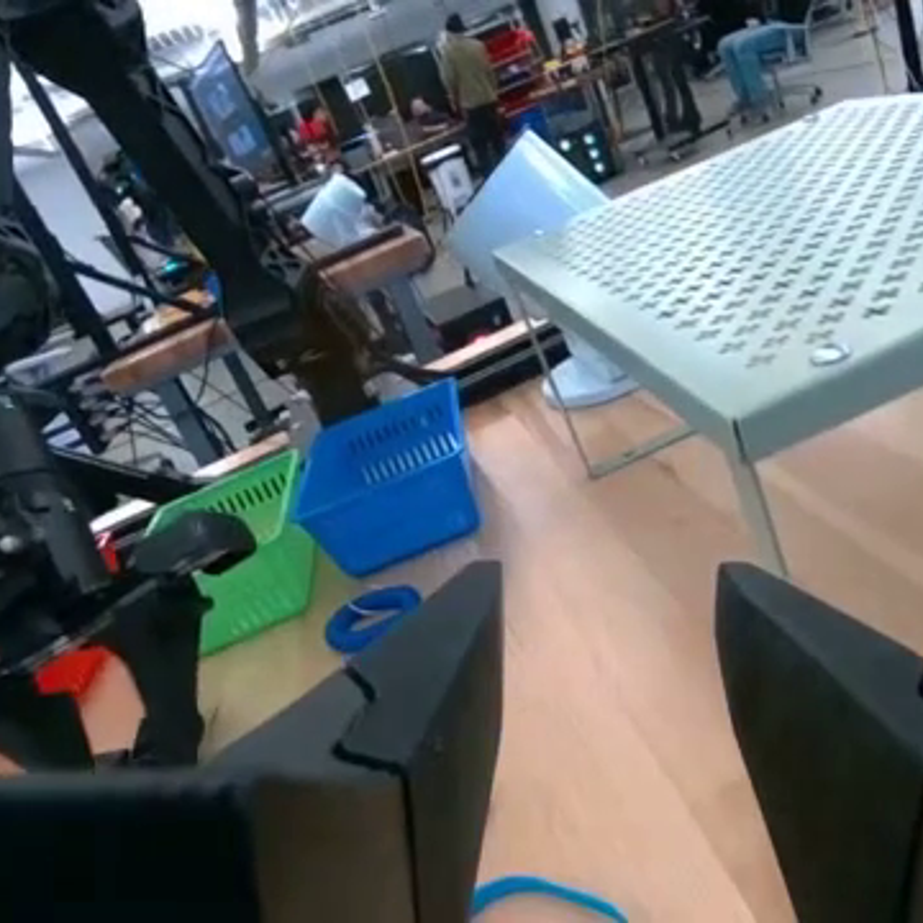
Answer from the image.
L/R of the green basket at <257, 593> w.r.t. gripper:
left
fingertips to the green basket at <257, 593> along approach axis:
33.7 centimeters
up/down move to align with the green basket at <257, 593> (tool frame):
down 19.4 centimeters
